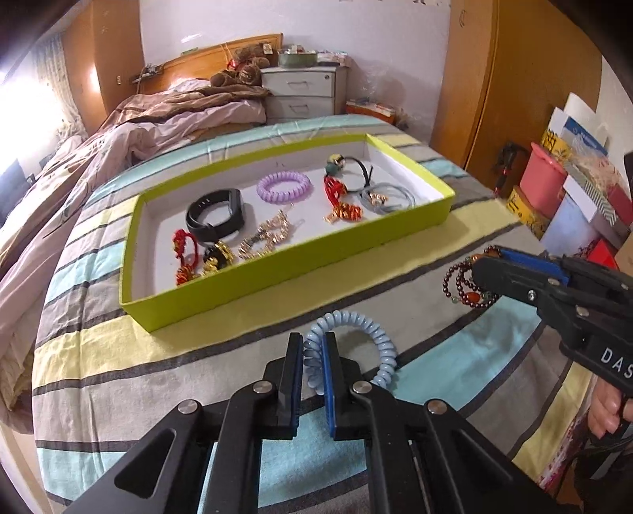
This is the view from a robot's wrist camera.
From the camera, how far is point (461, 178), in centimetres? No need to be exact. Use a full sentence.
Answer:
Relative to the camera, point (461, 178) sits at a depth of 27 centimetres.
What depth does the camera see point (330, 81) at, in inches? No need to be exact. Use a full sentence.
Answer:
Point (330, 81) has a depth from the camera of 36 inches.
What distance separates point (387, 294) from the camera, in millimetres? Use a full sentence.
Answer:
The z-distance from the camera to point (387, 294) is 161 millimetres.
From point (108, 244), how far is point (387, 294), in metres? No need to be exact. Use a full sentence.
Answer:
The distance of point (108, 244) from point (387, 294) is about 0.28 metres.
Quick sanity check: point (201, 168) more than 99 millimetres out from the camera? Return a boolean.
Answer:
true
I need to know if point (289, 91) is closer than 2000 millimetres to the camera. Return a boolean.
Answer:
true
